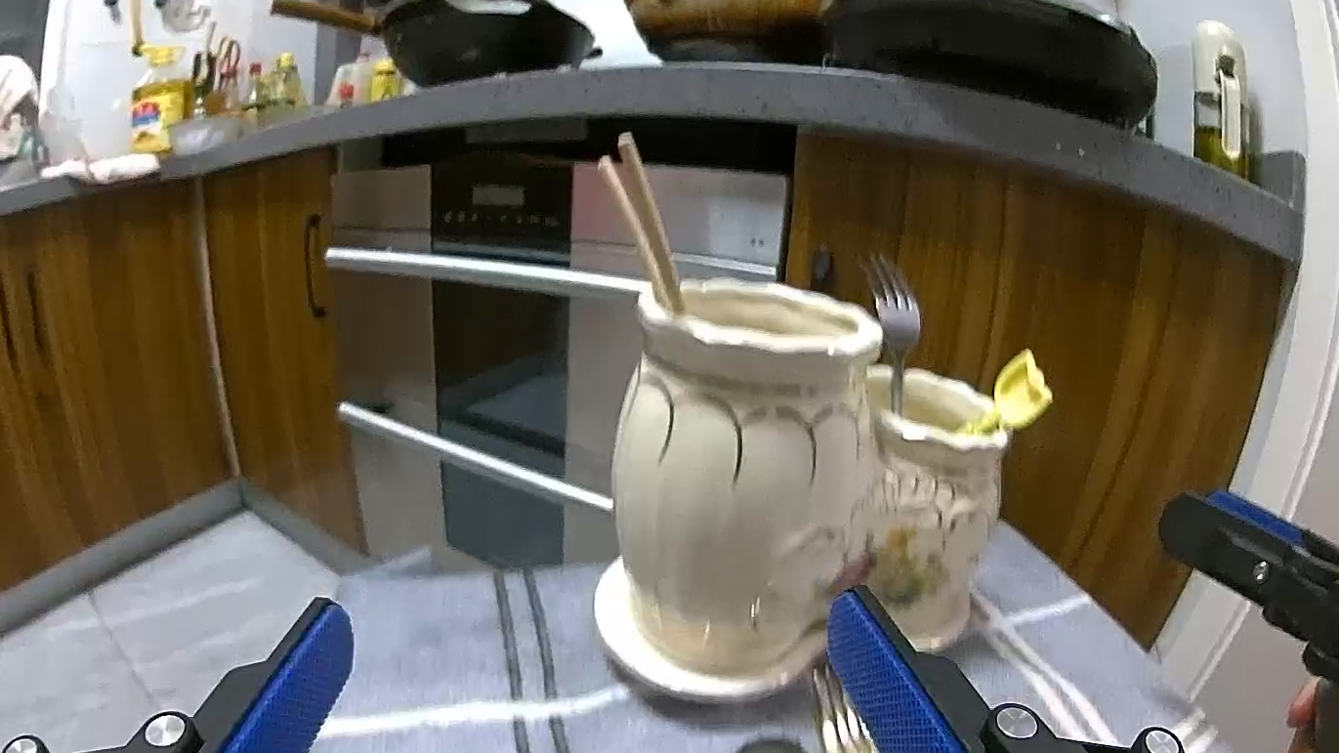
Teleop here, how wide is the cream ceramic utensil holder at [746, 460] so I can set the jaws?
3.5 inches.

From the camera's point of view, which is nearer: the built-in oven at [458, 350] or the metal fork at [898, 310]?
The metal fork.

